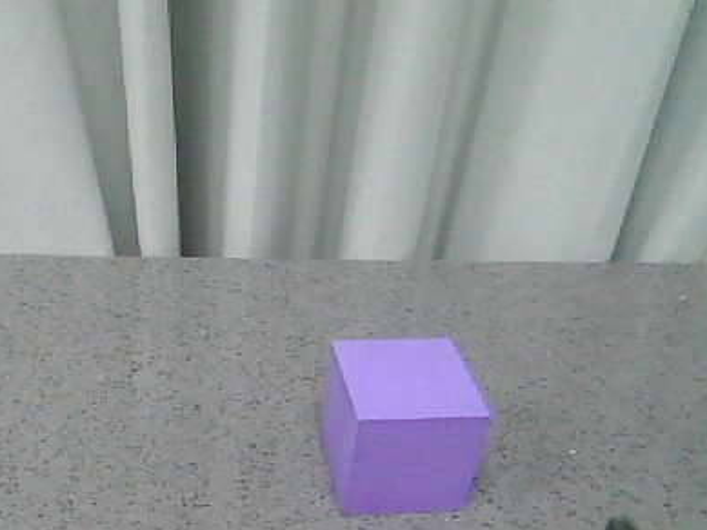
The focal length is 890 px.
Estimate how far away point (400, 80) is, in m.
0.552
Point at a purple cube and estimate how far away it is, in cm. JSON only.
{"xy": [404, 416], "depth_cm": 38.7}
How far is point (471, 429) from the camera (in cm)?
39.5
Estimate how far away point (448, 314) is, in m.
0.566
